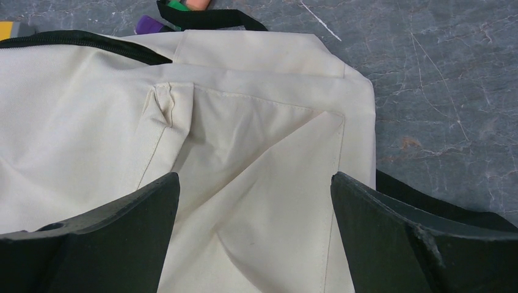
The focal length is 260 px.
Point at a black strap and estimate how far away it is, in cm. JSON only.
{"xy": [220, 18], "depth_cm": 30.7}
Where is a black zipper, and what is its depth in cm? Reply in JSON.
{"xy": [78, 38], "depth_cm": 23.2}
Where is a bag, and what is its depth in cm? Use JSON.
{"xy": [236, 109], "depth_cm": 22.4}
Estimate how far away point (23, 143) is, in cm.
23.8
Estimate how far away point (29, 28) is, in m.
0.358
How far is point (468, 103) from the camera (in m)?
0.270
